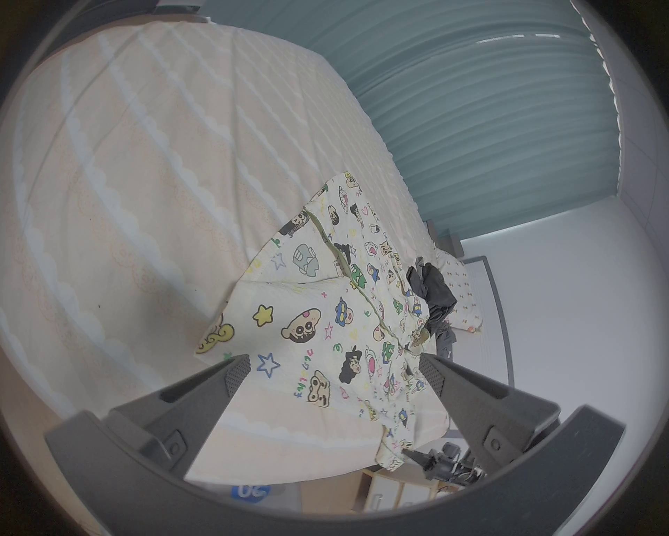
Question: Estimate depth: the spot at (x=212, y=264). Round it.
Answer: 0.15 metres.

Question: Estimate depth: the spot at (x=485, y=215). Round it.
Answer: 1.40 metres.

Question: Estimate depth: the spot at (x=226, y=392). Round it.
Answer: 0.07 metres.

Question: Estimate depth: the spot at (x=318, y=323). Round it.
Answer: 0.22 metres.

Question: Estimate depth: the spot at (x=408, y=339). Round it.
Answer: 0.48 metres.

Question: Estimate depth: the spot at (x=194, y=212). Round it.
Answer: 0.14 metres.

